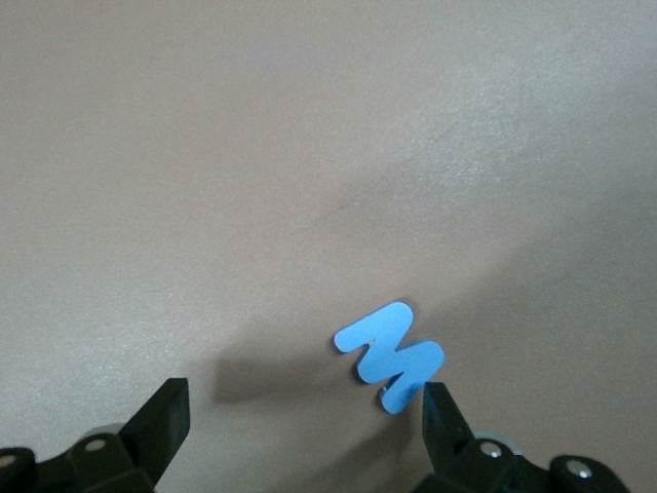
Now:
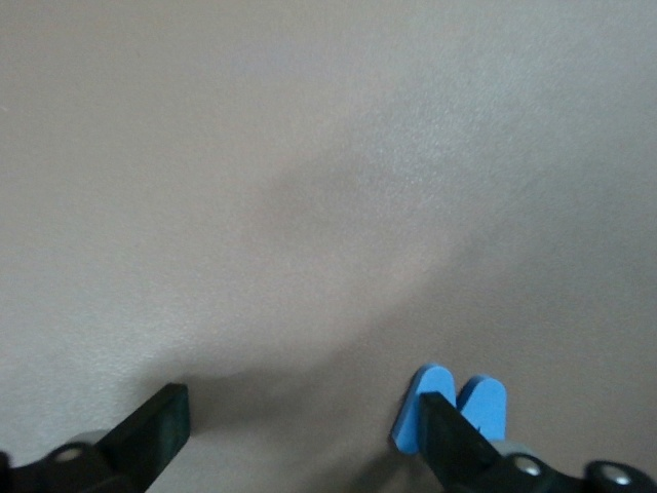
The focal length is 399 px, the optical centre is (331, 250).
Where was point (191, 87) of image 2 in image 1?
[145, 37]
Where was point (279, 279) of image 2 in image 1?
[209, 207]
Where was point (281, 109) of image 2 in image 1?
[221, 58]
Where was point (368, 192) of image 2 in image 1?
[292, 135]
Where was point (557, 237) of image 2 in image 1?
[465, 184]
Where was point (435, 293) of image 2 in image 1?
[346, 227]
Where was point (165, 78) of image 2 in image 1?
[123, 28]
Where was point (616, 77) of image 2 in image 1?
[535, 38]
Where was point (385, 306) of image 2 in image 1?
[300, 236]
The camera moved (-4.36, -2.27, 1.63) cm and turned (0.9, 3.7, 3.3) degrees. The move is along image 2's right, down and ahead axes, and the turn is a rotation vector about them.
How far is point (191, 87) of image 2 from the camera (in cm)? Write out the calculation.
In image 1: (145, 37)
Lens distortion: small
Without the rotation = (145, 37) rotated by (-0.9, -3.7, -3.3) degrees = (102, 50)
Parallax in x = 102 − 191 = -89 px
Pixels from centre = 102 − 331 = -229 px
Depth = (focal length × move right − pixels from centre × move ahead) / parallax = (399 × (-4.36) − (-229) × 1.63) / (-89) = (-1739.64 − (-373.27)) / (-89) = -1366.37 / (-89) = 15.4 cm
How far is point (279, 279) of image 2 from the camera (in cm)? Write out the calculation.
In image 1: (209, 207)
Lens distortion: small
Without the rotation = (209, 207) rotated by (-0.9, -3.7, -3.3) degrees = (178, 220)
Parallax in x = 178 − 279 = -101 px
Pixels from centre = 178 − 331 = -153 px
Depth = (focal length × move right − pixels from centre × move ahead) / parallax = (399 × (-4.36) − (-153) × 1.63) / (-101) = (-1739.64 − (-249.39)) / (-101) = -1490.25 / (-101) = 14.8 cm
